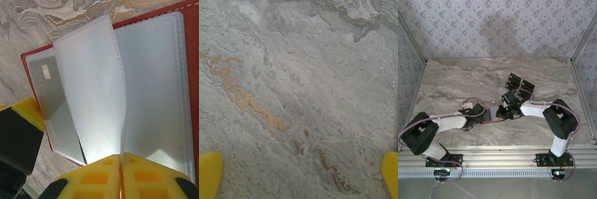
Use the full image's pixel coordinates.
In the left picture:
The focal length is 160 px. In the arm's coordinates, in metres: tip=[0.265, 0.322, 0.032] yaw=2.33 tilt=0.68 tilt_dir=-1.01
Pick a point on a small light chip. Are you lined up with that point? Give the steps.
Small light chip: at (45, 70)
Spot straight below the gripper: (130, 152)
Gap right in the image ≈ -0.076 m
Gap up in the image ≈ 0.046 m
Image right, in the arm's axes = (cos(yaw), sin(yaw)) = (cos(2.33), sin(2.33)) = (-0.688, 0.725)
Image up, in the arm's axes = (-sin(yaw), cos(yaw)) = (-0.725, -0.688)
Move = gap right × image right + gap up × image up = -0.076 × (-0.688, 0.725) + 0.046 × (-0.725, -0.688) = (0.019, -0.087) m
Goal = tip + move = (0.265, 0.322) + (0.019, -0.087) = (0.284, 0.235) m
Distance to move = √(0.019² + (-0.087)²) = 0.089 m
Lined up (within 0.02 m)? 0.089 ≥ 0.02, so no
